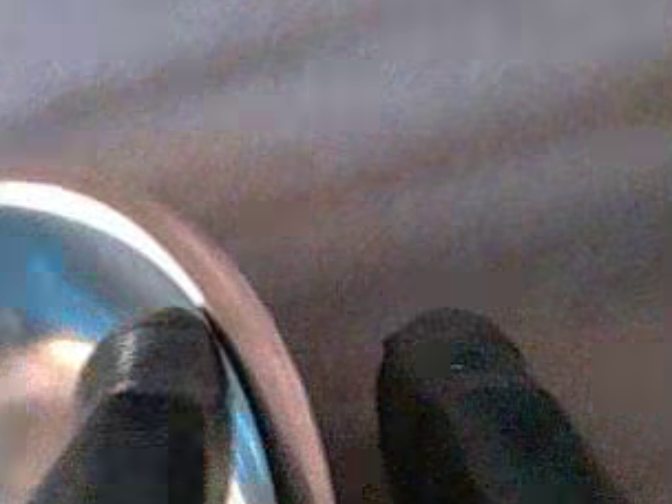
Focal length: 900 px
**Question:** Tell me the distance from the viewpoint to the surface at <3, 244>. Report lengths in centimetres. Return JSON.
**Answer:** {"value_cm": 15.0}

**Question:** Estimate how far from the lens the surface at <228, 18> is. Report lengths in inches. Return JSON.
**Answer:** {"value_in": 6.3}

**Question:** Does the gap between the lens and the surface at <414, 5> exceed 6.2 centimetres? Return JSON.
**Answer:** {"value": true}

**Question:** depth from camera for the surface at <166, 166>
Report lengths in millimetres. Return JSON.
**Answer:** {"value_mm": 142}

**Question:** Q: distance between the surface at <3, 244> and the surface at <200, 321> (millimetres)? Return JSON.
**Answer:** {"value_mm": 64}

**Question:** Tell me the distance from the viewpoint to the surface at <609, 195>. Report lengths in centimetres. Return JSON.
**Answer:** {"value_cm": 11.1}

